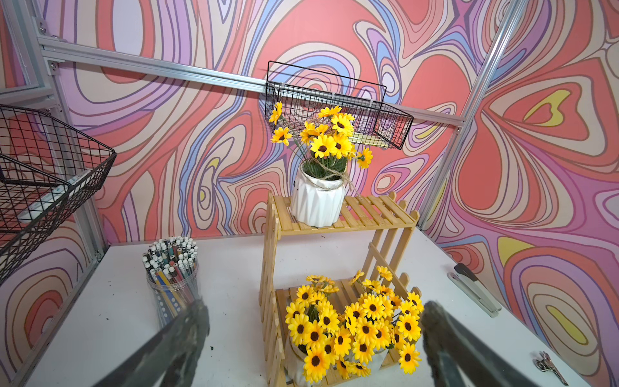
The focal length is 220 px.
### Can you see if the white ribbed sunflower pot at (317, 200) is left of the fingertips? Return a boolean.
False

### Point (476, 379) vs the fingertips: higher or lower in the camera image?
Lower

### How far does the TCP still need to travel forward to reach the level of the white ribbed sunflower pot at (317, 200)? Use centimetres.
24

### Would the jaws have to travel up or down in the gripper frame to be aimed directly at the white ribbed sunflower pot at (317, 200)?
down

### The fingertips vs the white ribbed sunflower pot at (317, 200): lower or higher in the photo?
Lower

